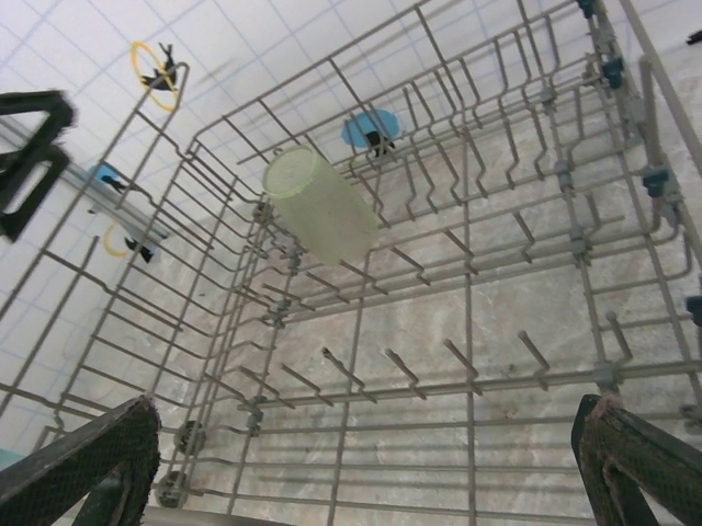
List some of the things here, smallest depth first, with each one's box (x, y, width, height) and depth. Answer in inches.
1. pale green plastic cup: [263, 145, 117, 120]; 15.4 in
2. gray metal dish rack: [36, 0, 666, 525]; 17.1 in

